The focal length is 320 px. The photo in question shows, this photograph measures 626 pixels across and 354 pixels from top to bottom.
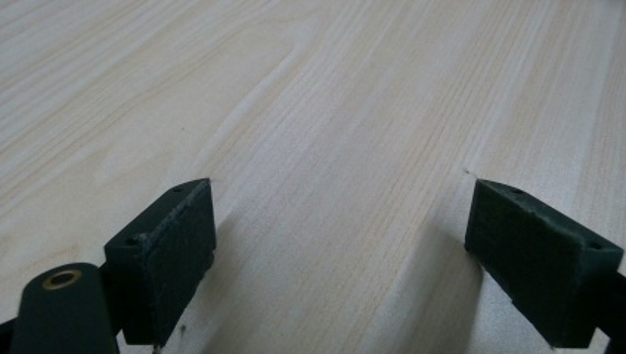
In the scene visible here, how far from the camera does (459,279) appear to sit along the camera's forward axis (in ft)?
0.322

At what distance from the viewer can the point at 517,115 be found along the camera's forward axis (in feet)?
0.420

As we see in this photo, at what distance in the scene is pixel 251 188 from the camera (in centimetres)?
11.2

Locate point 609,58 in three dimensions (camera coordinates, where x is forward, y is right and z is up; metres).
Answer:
(0.143, 0.133, 0.054)

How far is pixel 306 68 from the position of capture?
13.9cm

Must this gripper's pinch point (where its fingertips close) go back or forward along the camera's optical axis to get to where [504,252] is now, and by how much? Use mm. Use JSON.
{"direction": "back", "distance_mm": 36}

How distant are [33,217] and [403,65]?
15.1 centimetres

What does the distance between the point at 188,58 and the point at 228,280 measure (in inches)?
3.94

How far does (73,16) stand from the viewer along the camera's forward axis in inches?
6.12

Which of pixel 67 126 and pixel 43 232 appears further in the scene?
pixel 67 126

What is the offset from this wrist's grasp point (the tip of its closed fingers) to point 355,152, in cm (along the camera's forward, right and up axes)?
(0.6, 0.6, 1.7)

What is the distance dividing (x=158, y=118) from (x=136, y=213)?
4.0 centimetres

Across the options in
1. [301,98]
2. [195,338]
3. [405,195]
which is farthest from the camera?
[301,98]

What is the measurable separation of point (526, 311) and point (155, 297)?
7.9 cm

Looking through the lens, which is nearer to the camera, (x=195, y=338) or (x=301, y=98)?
(x=195, y=338)

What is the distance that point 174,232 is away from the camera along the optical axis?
68 millimetres

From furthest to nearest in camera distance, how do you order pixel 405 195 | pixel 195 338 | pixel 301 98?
pixel 301 98 → pixel 405 195 → pixel 195 338

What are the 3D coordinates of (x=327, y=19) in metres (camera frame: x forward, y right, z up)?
(0.154, 0.007, 0.076)

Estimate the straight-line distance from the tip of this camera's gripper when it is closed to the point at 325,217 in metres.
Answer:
0.010

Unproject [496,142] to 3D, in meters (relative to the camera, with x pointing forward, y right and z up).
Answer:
(0.122, 0.070, 0.013)

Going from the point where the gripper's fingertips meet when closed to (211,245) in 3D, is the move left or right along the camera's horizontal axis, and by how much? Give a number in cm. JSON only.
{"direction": "left", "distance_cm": 3.9}

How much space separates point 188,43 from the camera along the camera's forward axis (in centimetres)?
14.6

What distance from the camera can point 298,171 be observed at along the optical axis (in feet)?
0.378

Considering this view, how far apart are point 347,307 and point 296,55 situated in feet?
0.349

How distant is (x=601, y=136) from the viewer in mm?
123
